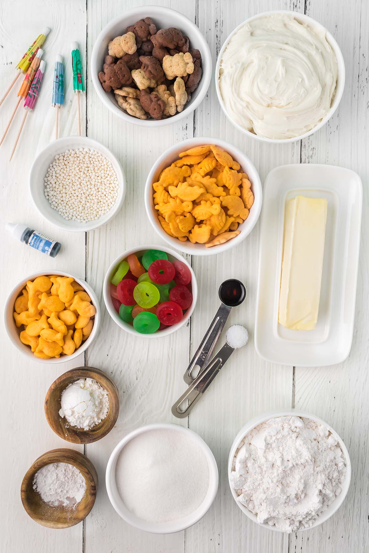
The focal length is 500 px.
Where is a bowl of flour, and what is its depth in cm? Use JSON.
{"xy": [289, 471], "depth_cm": 43.9}
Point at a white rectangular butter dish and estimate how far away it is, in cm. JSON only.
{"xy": [332, 273], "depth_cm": 47.6}
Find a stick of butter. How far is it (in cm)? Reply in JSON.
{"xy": [303, 262], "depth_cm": 45.5}
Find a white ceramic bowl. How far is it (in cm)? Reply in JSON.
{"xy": [339, 80], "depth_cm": 43.8}
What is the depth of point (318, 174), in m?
0.471
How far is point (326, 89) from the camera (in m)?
0.431
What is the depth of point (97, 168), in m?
0.467
